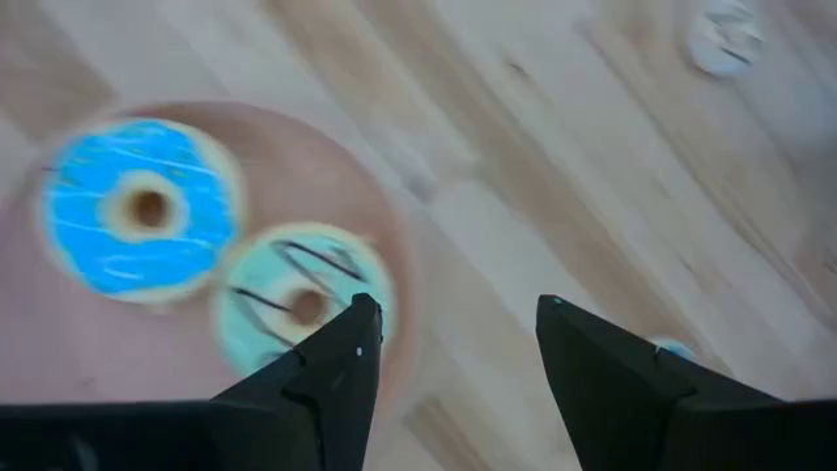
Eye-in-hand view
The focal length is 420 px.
If the image were flipped left-to-right, on which side of the blue donut seen at (x=141, y=211) would the green donut seen at (x=304, y=304) be, left or right? Return JSON. -> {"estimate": "left"}
Explaining to a person looking back at the camera: is the blue donut seen at (x=141, y=211) on their left or right relative to the green donut seen at (x=304, y=304)? Return JSON. -> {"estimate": "right"}
